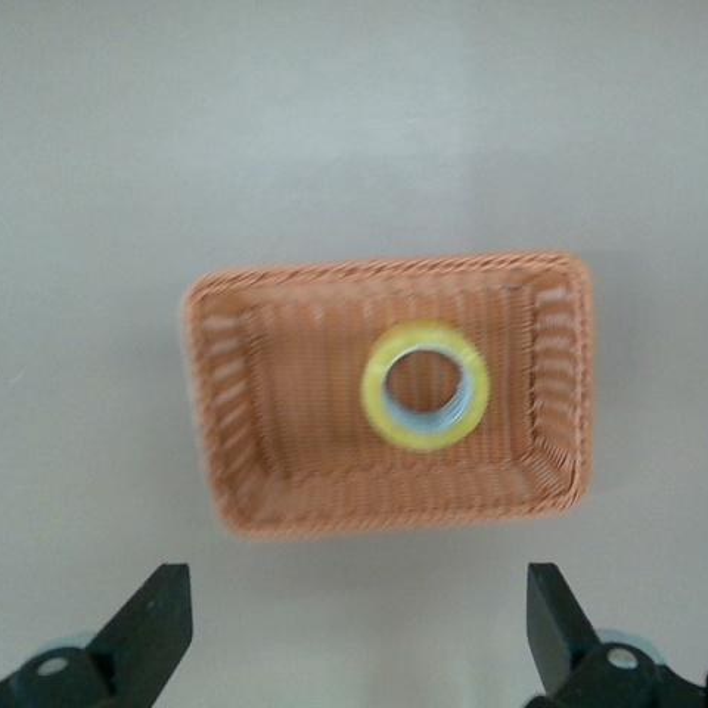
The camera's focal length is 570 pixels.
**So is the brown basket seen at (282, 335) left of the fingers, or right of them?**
left

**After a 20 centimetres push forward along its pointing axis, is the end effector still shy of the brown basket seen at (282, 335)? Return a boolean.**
true

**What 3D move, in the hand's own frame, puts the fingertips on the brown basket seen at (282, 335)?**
left 9.7 centimetres, then up 5.3 centimetres, then forward 37.5 centimetres

